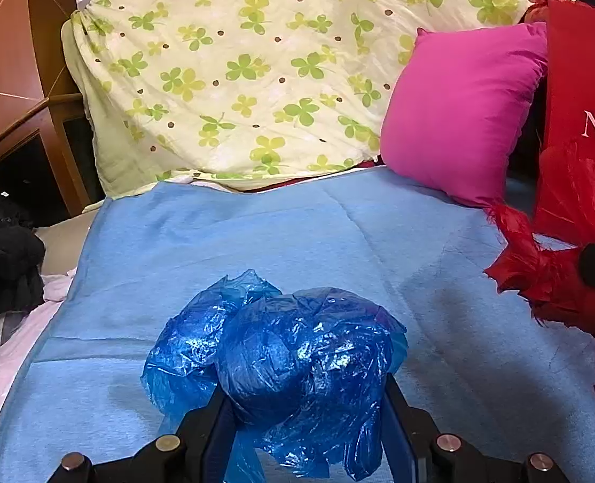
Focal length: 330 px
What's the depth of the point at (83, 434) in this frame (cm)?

22.2

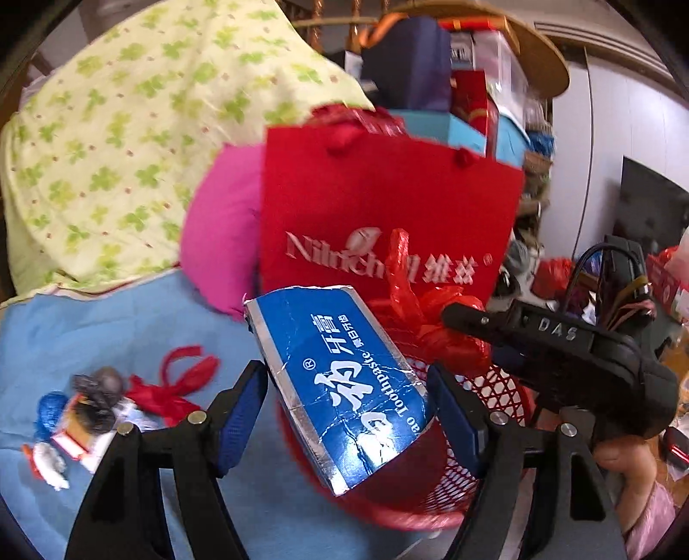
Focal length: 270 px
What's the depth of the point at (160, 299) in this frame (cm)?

52.0

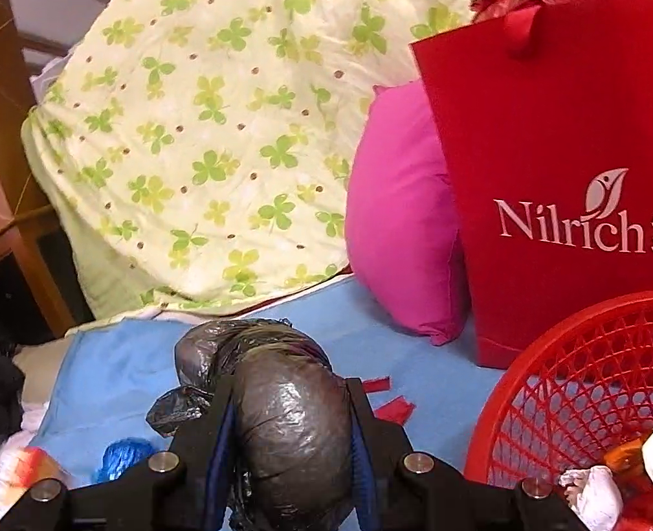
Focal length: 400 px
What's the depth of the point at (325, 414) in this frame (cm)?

10.3

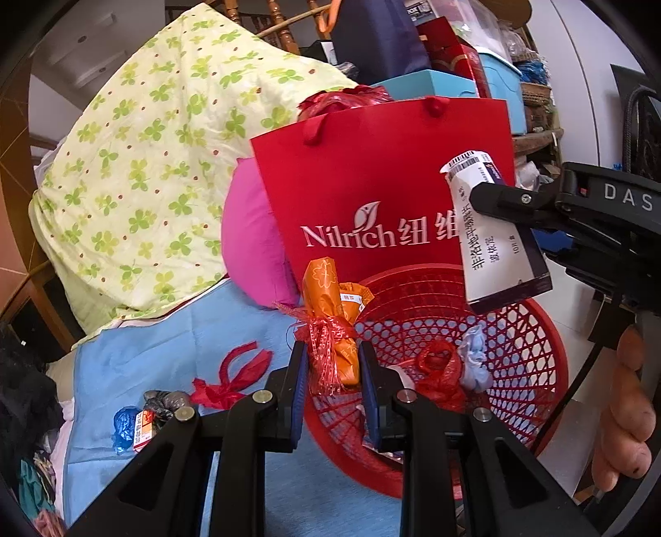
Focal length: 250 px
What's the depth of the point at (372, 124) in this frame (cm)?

21.7

